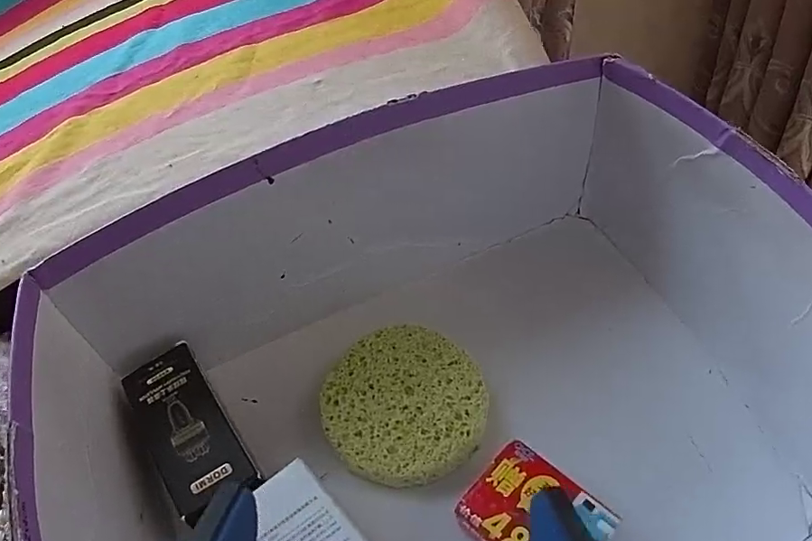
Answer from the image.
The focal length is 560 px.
relative to the round green sponge, is the purple-edged white box at (668, 317) left or right in the picture? Answer in JSON.
Answer:
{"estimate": "right"}
quick one: in the image, would the purple-edged white box at (668, 317) go down or up to get to the round green sponge? Answer in JSON.
Answer:
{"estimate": "down"}
From this view, does the round green sponge appear narrower than 4.7 cm? Answer in JSON.
Answer:
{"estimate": false}
